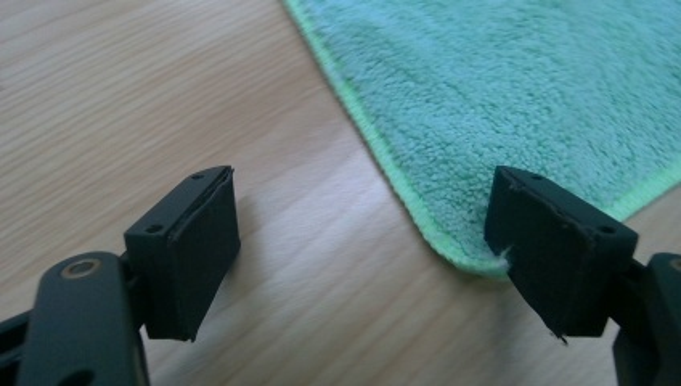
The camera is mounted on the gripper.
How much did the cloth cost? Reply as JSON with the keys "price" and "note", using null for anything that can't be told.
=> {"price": null, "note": "The photo doesn't show what the cloth cost."}
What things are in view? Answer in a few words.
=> A green cloth, a wood-grain surface and two black gripper fingers.
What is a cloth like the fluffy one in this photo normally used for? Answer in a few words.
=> Wiping and drying surfaces.
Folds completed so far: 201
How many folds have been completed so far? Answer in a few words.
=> 201 folds.
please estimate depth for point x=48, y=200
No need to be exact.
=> Roughly 11 centimetres from the viewpoint.
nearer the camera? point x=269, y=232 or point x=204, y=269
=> Point x=204, y=269.
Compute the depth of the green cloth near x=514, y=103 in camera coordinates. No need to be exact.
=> About 11 centimetres.
